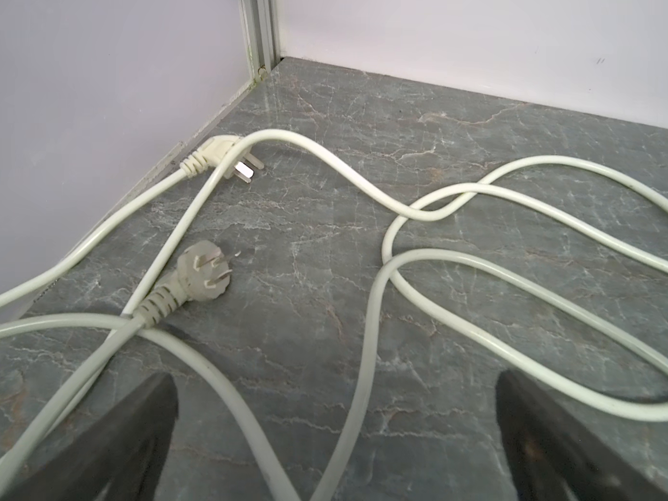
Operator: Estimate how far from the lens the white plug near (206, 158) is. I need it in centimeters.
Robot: 25.8 centimetres
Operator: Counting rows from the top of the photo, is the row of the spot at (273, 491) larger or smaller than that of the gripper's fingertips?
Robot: larger
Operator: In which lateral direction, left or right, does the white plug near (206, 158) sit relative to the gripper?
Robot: left
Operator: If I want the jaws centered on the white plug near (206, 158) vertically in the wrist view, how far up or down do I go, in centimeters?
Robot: up by 0.4 centimetres
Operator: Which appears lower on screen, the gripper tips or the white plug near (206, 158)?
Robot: the gripper tips
